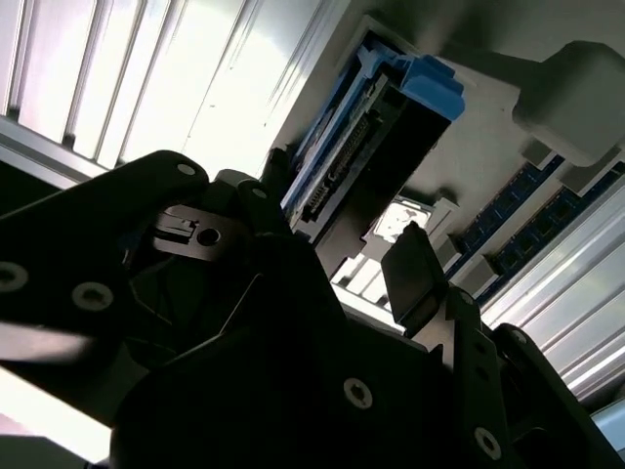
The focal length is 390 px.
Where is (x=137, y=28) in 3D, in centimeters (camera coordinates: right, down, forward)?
(-11.0, -12.9, 24.1)

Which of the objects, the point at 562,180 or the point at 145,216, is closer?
the point at 145,216

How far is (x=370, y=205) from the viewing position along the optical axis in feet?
0.41

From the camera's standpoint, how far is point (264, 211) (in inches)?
4.24

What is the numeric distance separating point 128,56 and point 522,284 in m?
0.35

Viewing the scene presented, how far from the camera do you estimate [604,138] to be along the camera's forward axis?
0.12 metres

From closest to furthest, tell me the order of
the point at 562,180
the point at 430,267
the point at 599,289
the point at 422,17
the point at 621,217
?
the point at 430,267 → the point at 422,17 → the point at 562,180 → the point at 621,217 → the point at 599,289

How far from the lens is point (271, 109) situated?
0.26m

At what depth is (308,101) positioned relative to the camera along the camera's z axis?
255 mm

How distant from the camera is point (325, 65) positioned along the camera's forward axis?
0.802ft

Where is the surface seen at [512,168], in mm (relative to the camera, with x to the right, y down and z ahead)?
(140, -45, 267)

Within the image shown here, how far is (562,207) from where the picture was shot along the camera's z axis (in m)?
0.26

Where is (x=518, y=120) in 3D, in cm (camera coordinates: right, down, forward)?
(6.8, -3.7, 12.7)

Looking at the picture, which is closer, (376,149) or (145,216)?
(145,216)

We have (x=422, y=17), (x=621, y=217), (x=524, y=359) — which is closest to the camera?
(x=524, y=359)

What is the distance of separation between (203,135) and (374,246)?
151 mm

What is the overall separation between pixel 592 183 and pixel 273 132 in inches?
8.34

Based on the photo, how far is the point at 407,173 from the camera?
11.7 centimetres

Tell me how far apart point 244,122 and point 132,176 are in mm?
188

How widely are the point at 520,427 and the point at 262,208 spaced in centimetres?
8.7

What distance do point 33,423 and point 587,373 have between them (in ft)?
1.49

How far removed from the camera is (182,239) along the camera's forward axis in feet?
0.33

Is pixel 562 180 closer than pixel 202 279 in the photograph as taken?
No
